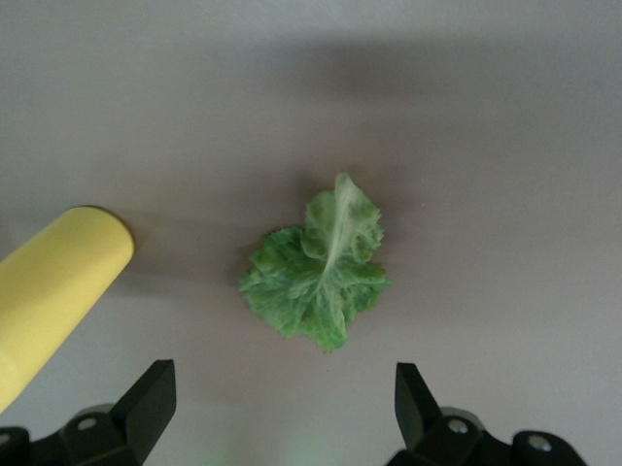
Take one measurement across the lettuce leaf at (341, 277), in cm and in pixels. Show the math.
True span ≈ 10.7 cm
Edge pixels: (283, 229), (375, 305)
Span in the image = √((375 - 283)² + (305 - 229)²) = 119 px
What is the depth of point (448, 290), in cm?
32.8
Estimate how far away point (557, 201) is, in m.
0.28
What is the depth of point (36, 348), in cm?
21.6
